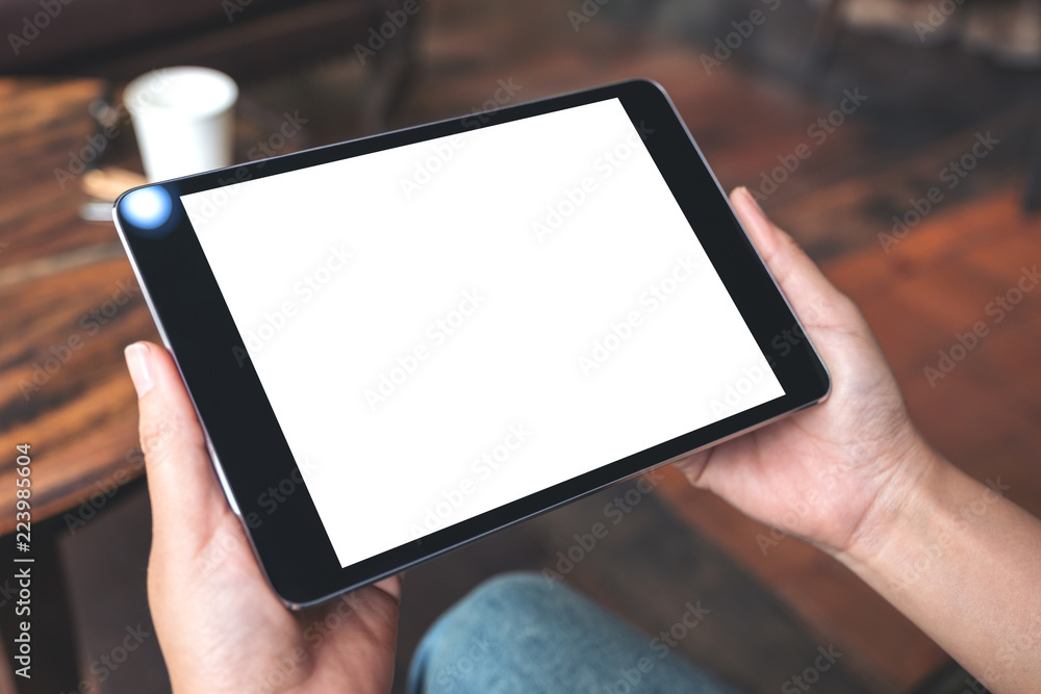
The overall length of the black tablet works out to 22.3 cm.
Measured from the camera, the black tablet is 40.6 cm away.
